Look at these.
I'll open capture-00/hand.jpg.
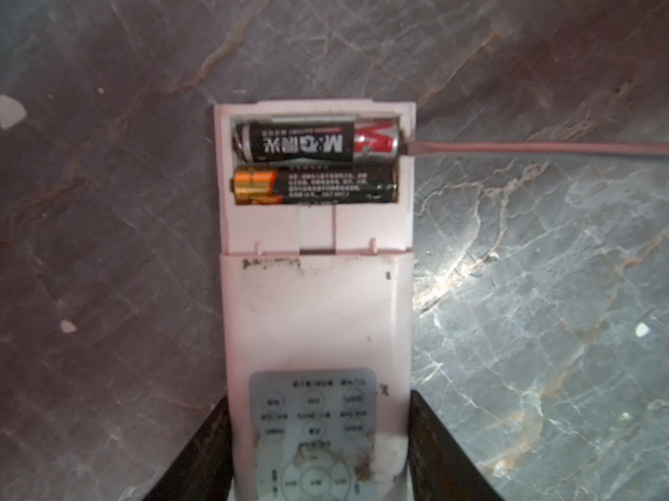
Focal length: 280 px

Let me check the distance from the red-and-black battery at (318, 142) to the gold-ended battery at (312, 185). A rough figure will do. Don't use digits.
One centimetre.
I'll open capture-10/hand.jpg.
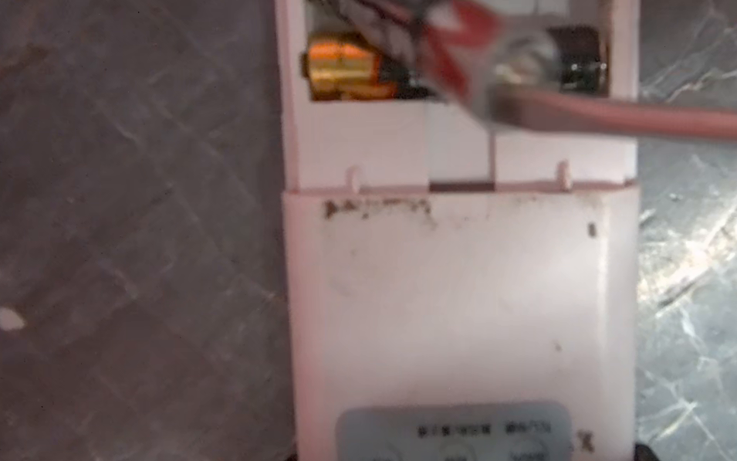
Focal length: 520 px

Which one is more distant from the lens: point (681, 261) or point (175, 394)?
Point (175, 394).
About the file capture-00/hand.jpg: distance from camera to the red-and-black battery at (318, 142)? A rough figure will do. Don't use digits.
Seven centimetres.
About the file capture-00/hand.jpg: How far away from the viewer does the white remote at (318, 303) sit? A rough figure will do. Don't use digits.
Eight centimetres.
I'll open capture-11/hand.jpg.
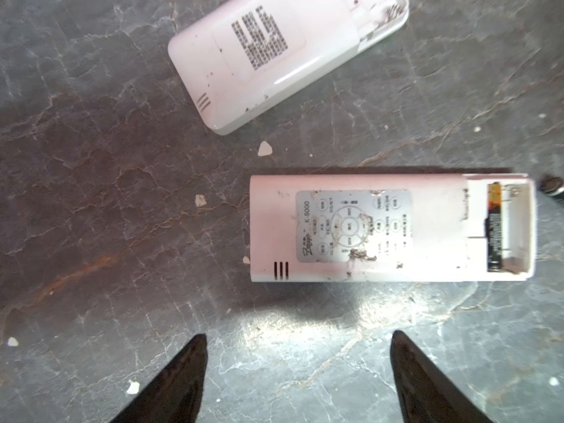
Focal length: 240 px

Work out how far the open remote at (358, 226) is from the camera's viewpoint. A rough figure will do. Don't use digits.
Twelve centimetres.
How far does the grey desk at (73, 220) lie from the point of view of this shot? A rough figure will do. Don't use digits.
Sixteen centimetres.
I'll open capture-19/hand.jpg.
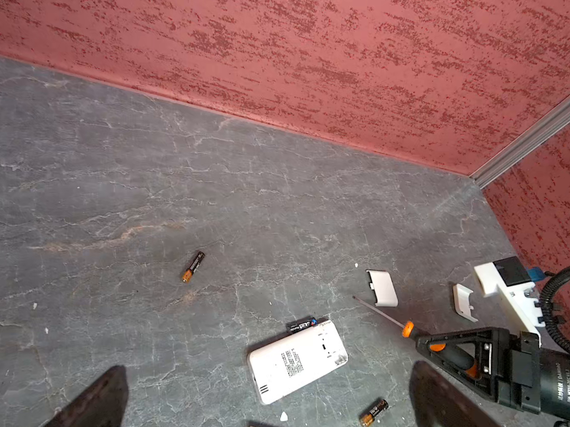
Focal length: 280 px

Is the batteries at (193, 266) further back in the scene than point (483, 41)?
No.
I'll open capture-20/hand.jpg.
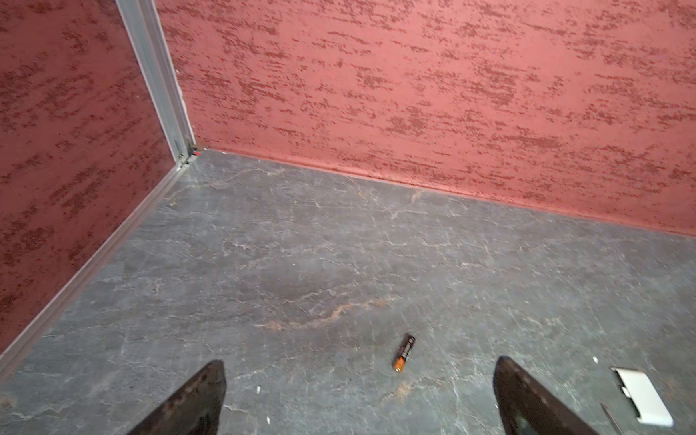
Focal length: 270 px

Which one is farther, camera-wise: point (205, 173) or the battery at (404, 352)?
Point (205, 173).
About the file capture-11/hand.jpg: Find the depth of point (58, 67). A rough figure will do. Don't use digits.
Fifteen centimetres.
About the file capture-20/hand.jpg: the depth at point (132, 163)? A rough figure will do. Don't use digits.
Forty-seven centimetres.
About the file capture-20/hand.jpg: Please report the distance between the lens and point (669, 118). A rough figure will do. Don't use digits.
Forty-two centimetres.
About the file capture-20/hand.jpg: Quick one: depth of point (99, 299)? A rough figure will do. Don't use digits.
Thirty-three centimetres.
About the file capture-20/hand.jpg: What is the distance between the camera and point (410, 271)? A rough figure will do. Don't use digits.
Forty-one centimetres.
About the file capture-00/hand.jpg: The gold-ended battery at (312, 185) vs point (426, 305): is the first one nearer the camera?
Yes.
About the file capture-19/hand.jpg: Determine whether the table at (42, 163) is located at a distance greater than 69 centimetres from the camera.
No.
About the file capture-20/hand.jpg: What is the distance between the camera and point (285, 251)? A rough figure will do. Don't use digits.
Forty-one centimetres.
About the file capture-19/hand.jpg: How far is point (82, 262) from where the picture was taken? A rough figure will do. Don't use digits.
Thirty-two centimetres.
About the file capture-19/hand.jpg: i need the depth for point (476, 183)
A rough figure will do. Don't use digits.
Eighty-three centimetres.
